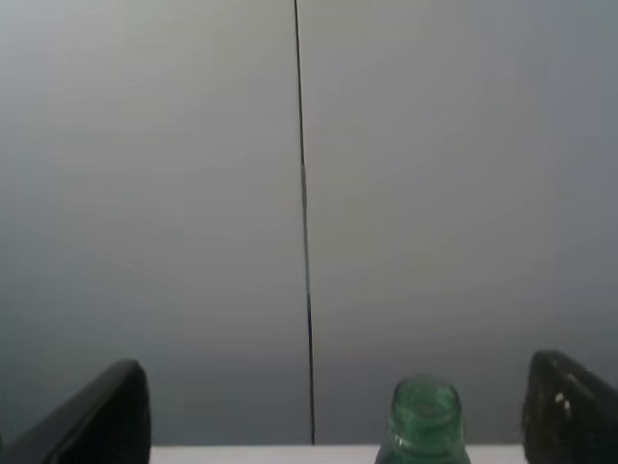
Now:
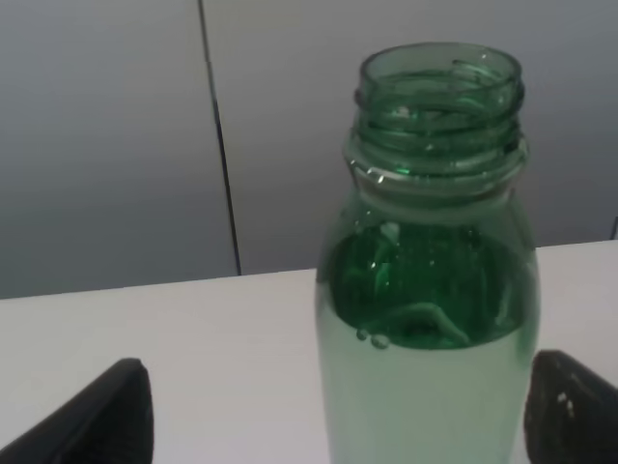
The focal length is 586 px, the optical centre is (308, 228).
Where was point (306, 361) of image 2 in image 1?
out of view
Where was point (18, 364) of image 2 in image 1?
out of view
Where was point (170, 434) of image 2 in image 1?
out of view
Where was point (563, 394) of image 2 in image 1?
on the gripper
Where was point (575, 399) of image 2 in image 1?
on the gripper
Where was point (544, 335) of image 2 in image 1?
out of view
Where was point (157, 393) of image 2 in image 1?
out of view
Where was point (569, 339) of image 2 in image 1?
out of view
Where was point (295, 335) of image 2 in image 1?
out of view
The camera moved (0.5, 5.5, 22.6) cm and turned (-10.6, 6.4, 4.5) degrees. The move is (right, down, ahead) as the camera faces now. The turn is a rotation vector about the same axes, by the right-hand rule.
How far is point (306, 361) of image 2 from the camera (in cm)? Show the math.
Same point in image 1: out of view, so can't triangulate
Depth ≈ 36.2 cm
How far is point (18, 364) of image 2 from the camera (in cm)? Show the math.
Same point in image 1: out of view, so can't triangulate
Depth ≈ 36.8 cm
